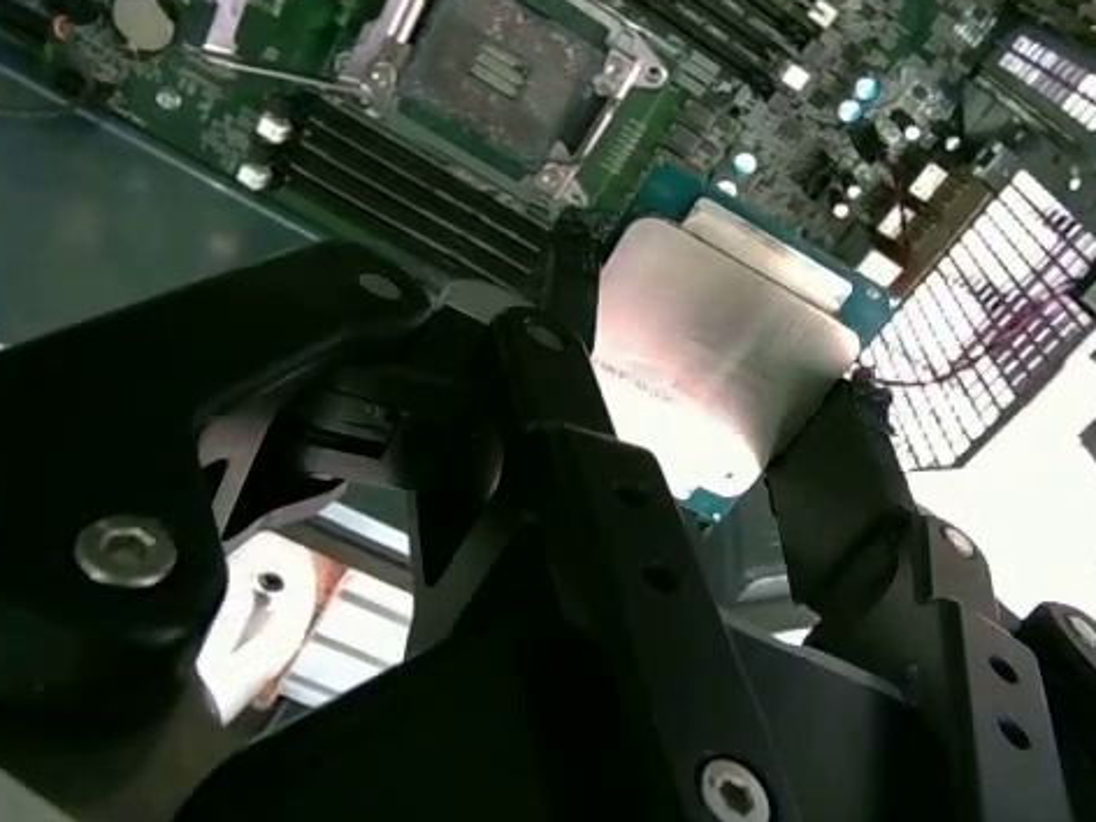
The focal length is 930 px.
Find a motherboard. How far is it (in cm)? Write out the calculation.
Position in the image: (444, 54)
Endpoints: (75, 71), (971, 71)
Apparent size = 971 - 75 = 896 px
Real size ≈ 32.2 cm
Depth = focal length × real size / apparent size = 930 × 32.2 / 896 = 33.4 cm
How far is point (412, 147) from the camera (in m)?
0.342
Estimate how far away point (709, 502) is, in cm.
15.9
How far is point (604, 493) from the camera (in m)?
0.084
